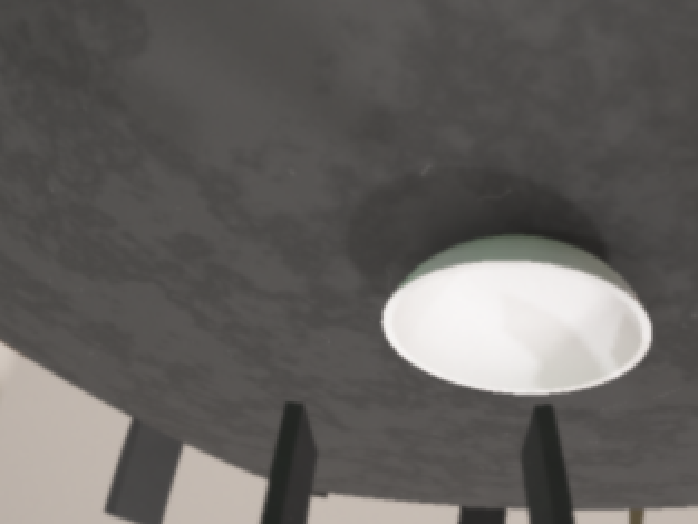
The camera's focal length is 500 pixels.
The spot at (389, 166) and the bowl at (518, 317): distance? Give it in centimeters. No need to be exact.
9
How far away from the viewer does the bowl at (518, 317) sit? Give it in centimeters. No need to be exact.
19
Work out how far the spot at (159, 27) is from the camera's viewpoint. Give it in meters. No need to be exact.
0.12
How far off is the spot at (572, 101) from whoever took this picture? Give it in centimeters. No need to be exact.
11
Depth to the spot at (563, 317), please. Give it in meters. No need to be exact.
0.18
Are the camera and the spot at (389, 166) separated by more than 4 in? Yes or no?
Yes.
